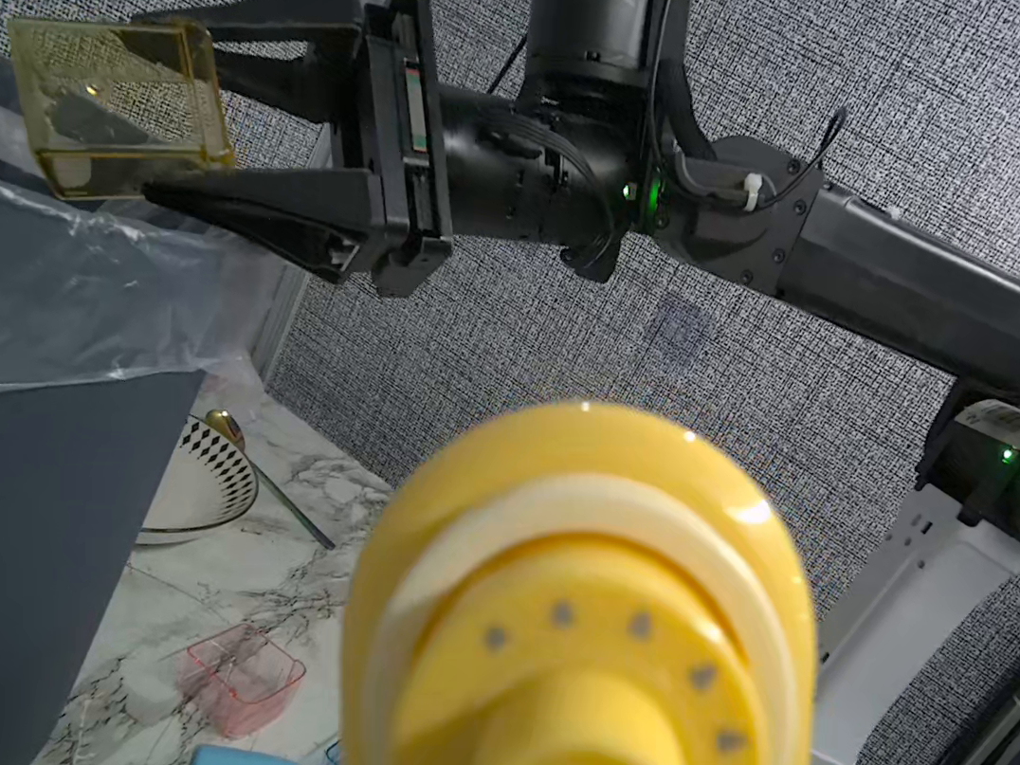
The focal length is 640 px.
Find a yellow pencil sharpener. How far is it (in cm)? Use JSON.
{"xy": [575, 678], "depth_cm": 5.7}
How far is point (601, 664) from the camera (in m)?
0.06
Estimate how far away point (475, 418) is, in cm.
81.4
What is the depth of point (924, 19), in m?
0.62
